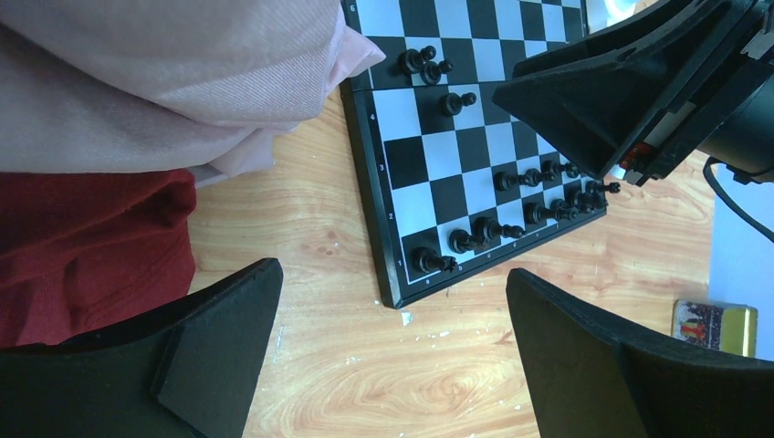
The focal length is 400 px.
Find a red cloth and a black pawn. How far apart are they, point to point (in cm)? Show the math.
Red cloth: pixel (98, 259), depth ≈ 15.3 cm
Black pawn: pixel (434, 70), depth ≈ 25.9 cm
Offset across the image ≈ 18.3 cm
Depth offset = 25.9 - 15.3 = 10.6 cm
Distance = √(offset across the image² + depth offset²) = √(18.3² + 10.6²) = 21.1 cm
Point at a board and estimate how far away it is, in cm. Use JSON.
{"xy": [431, 157], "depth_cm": 27.4}
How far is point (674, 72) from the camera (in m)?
0.170
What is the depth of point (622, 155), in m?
0.206
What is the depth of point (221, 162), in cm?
18.7
